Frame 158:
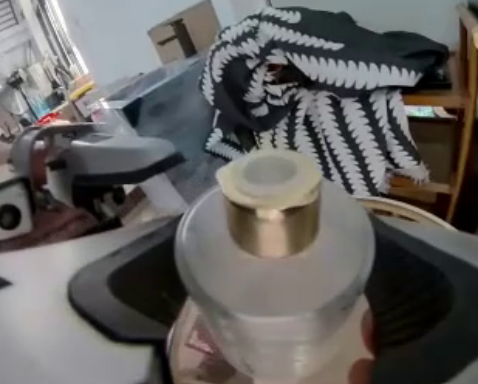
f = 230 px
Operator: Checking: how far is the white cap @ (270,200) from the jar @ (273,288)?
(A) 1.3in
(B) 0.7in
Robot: (A)
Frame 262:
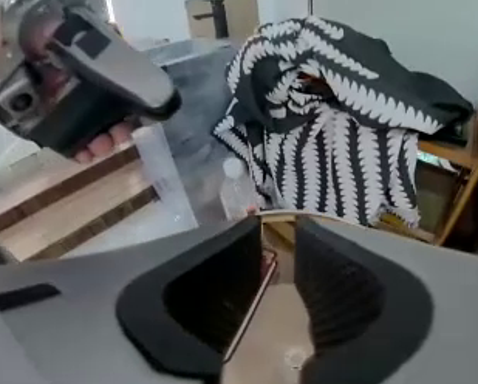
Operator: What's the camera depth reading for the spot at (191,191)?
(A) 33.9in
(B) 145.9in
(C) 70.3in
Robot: (A)
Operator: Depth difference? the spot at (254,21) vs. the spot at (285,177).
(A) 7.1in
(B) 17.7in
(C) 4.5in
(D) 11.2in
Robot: (C)
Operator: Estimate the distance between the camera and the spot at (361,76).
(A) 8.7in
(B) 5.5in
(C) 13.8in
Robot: (C)
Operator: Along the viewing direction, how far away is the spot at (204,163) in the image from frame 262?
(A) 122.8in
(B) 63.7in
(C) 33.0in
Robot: (C)
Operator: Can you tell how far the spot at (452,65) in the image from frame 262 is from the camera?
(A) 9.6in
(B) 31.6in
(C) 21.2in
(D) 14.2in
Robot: (C)
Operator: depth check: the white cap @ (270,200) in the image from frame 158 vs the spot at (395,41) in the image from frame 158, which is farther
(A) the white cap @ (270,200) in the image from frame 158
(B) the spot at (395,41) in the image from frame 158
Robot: (B)
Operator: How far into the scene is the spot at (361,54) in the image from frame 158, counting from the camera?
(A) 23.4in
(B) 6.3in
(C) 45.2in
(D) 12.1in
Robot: (D)
